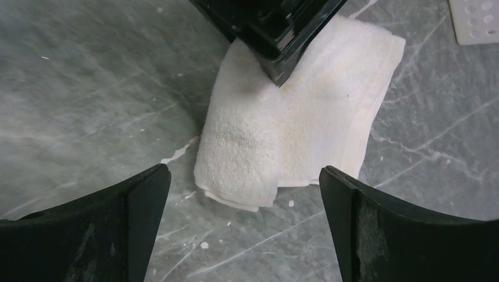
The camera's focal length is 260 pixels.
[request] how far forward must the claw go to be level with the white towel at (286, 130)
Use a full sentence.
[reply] Projected onto the approach axis, the distance from the fingertips to the white towel at (286, 130) comes to 71 millimetres.
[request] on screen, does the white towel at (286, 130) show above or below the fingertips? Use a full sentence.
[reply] The white towel at (286, 130) appears above the fingertips in the picture.
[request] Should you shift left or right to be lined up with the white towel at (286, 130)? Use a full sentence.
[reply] To line up with the white towel at (286, 130), the gripper must shift right.
